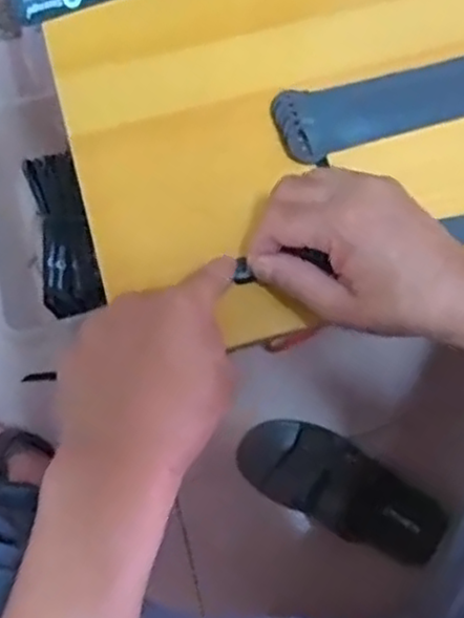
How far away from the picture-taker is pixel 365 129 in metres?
0.479

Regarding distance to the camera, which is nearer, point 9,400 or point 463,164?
point 463,164

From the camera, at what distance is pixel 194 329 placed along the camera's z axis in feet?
1.176

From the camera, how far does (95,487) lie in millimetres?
320

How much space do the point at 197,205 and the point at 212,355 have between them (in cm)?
15.8

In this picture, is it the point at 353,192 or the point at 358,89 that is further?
the point at 358,89

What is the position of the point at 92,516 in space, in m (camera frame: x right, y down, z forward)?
(-0.060, 0.089, 0.315)

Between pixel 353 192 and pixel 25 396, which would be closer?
pixel 353 192

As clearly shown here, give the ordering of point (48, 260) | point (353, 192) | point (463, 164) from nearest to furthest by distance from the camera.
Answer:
point (353, 192) → point (463, 164) → point (48, 260)

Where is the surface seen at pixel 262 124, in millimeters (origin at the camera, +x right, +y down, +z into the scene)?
(21, -126, 489)

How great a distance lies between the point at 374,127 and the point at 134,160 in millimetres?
162

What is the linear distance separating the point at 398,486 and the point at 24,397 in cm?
47.9

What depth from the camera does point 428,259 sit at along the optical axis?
0.382m

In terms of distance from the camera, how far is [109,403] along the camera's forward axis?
0.336m

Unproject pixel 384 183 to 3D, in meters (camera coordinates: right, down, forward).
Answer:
(0.083, -0.068, 0.390)

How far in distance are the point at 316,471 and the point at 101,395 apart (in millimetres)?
575

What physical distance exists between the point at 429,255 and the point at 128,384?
0.560 ft

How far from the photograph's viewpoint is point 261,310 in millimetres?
448

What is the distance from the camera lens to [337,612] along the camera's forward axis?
987mm

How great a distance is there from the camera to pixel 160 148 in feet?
1.591

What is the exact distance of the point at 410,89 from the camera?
1.597ft

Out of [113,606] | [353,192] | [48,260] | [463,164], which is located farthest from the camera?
[48,260]

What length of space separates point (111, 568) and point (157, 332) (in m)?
0.107
